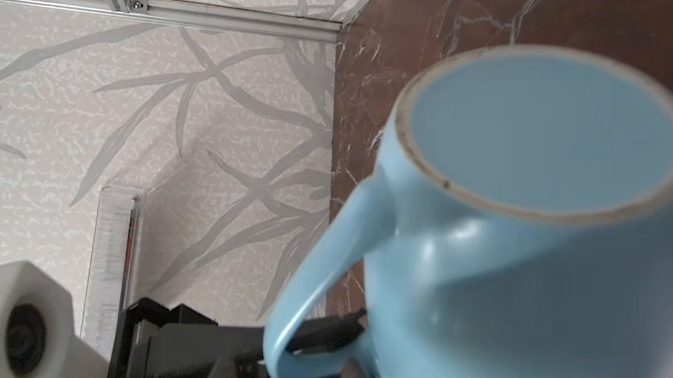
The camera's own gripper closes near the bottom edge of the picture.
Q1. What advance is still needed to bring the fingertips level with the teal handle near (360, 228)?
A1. 0.018 metres.

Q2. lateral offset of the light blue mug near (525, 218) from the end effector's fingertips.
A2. Looks like 0.044 metres to the right.

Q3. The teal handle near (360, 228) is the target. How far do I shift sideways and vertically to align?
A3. Shift 0.018 metres to the right and 0.025 metres up.

